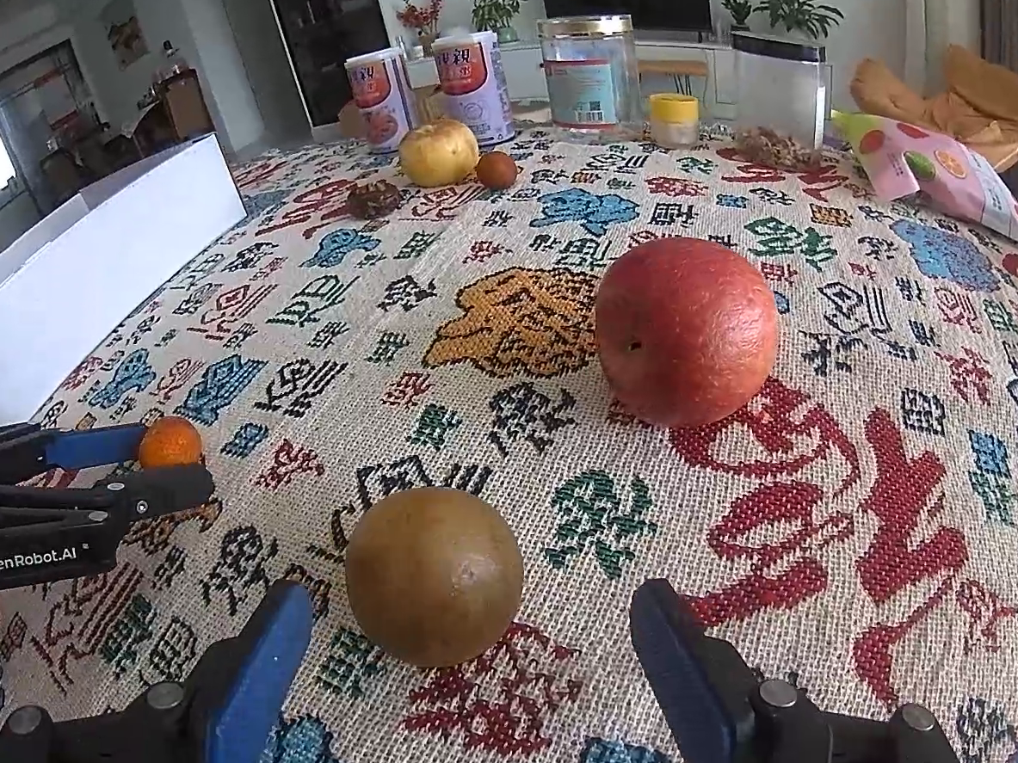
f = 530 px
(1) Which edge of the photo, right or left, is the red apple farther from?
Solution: left
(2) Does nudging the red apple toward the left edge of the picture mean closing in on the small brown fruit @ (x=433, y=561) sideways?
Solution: yes
